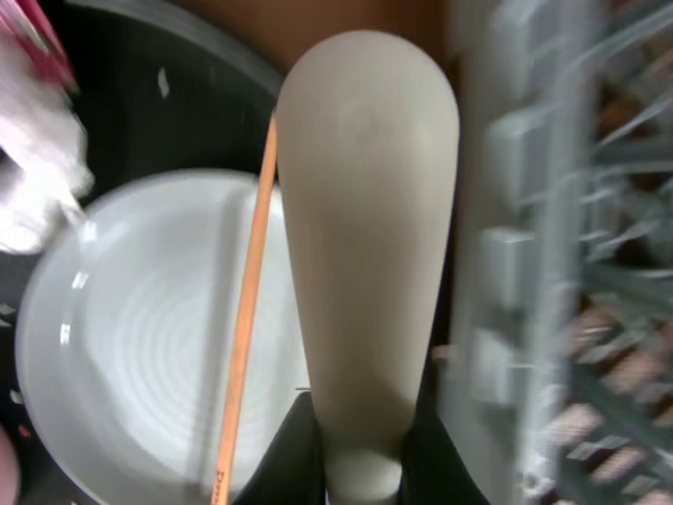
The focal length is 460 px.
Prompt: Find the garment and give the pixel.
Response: not visible

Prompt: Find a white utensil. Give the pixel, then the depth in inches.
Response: column 362, row 212, 2.4 inches

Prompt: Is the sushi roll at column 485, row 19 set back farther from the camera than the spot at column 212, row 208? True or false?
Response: not in view

